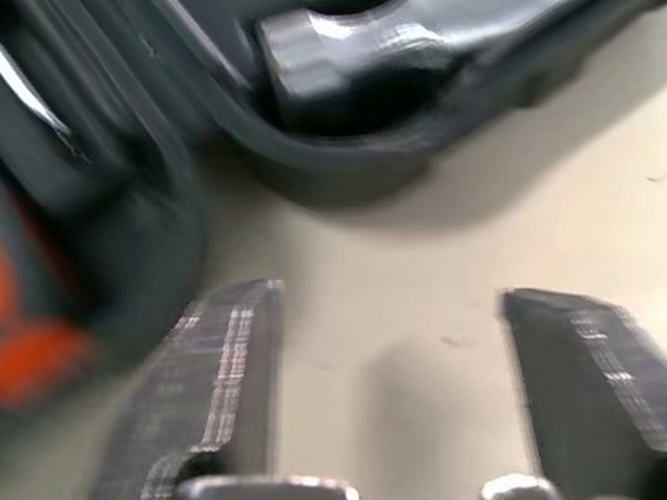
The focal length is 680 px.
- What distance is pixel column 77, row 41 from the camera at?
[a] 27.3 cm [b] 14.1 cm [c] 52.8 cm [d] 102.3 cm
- b
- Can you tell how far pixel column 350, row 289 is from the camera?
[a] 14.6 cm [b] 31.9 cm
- a
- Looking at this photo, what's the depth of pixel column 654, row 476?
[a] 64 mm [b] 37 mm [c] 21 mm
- a
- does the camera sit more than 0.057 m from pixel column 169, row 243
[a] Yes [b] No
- a
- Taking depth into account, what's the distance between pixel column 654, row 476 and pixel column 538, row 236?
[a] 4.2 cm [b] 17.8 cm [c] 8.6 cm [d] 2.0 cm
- c
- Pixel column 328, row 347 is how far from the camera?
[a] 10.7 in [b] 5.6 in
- b
